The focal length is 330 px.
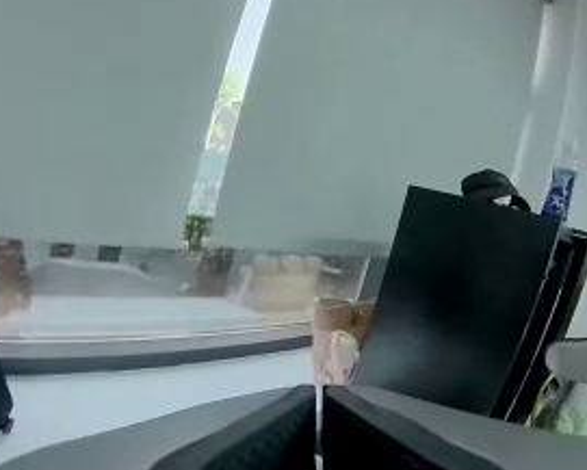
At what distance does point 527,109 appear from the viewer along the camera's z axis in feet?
5.51

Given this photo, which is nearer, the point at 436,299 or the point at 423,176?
the point at 436,299

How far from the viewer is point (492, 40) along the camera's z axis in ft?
4.10

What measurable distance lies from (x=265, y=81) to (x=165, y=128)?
25.7 cm

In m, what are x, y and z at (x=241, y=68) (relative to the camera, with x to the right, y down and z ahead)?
(-0.124, -0.387, 0.705)

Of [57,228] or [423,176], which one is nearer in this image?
[57,228]

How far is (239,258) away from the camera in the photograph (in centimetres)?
117.3

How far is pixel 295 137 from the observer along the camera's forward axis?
32.44 inches

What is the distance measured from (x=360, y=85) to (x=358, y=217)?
41.5 centimetres

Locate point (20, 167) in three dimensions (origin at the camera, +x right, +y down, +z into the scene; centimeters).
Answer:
(-53.2, -12.5, 53.1)

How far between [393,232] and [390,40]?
671mm

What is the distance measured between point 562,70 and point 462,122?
114.1 centimetres

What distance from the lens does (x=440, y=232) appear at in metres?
0.69

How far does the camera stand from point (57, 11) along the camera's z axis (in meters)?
0.47

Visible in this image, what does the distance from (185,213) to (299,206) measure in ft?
1.01

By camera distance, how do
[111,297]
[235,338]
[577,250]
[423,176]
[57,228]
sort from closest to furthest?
[57,228] → [577,250] → [111,297] → [235,338] → [423,176]

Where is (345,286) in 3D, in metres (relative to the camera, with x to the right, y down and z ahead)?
(0.231, 0.234, 1.438)

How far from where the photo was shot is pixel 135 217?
2.312ft

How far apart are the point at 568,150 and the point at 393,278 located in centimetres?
57.5

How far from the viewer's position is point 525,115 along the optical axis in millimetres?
1677

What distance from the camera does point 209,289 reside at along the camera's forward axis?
1117 millimetres

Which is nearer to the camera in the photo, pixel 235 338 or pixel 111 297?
pixel 111 297

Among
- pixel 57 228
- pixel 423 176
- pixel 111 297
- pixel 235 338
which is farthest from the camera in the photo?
pixel 423 176
